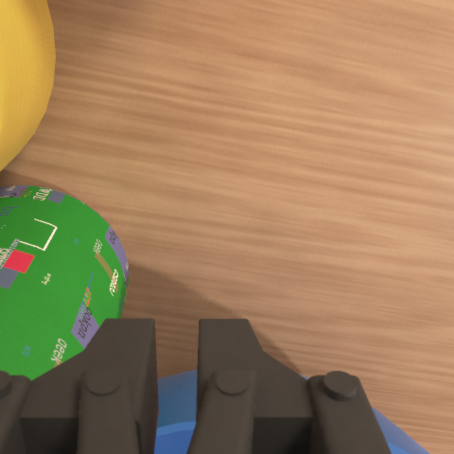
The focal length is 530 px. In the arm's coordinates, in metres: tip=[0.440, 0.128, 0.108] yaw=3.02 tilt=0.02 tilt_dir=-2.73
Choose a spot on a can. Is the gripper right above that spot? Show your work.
Can: pixel (13, 291)
Spot straight below the gripper: (188, 180)
Offset right in the picture ~ -0.040 m
Offset up in the picture ~ -0.004 m
Picture right, in the arm's axes = (cos(yaw), sin(yaw)) = (cos(3.02), sin(3.02)) = (-0.993, 0.121)
Picture up, in the arm's axes = (-sin(yaw), cos(yaw)) = (-0.121, -0.993)
Move = offset right * picture right + offset up * picture up = -0.040 * (-0.993, 0.121) + (-0.004) * (-0.121, -0.993) = (0.040, -0.001) m
New position = tip + move = (0.440, 0.128) + (0.040, -0.001) = (0.480, 0.127) m
Length of the move = sqrt(0.040**2 + (-0.001)**2) = 0.040 m
Lined up (within 0.02 m)? 0.040 >= 0.02, so no
